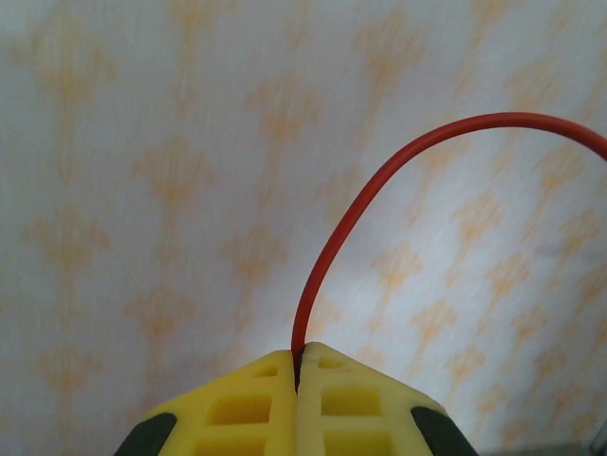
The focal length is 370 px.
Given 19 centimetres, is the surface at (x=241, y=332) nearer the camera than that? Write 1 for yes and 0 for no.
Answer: 0
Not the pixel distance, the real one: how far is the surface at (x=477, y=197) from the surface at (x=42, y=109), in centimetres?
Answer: Approximately 35.9 centimetres.
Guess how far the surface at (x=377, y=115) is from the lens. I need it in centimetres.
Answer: 29.6 centimetres, roughly.
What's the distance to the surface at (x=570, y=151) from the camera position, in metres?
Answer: Approximately 0.359 metres.
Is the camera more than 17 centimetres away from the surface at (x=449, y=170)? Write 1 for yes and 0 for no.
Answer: 1
